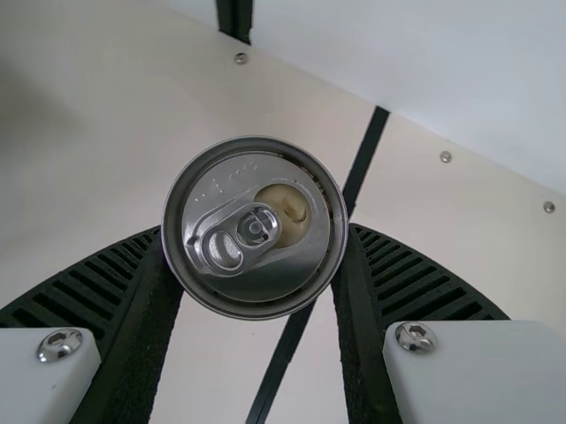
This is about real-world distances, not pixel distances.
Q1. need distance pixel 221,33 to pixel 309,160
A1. 13.3 in

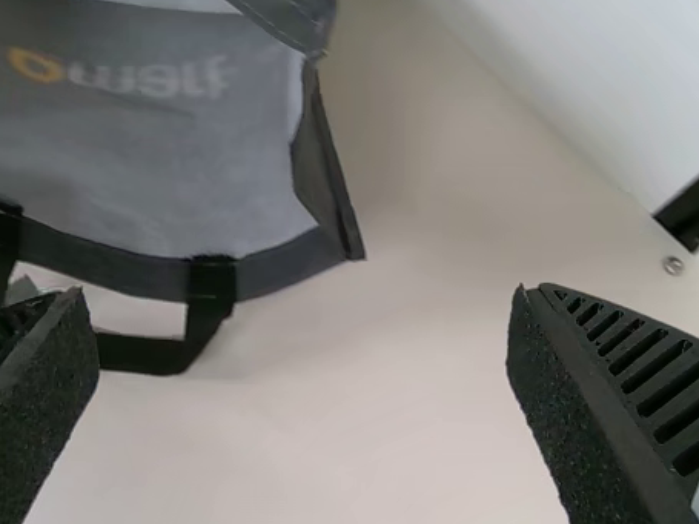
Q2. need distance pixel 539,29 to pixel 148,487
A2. 15.7 in

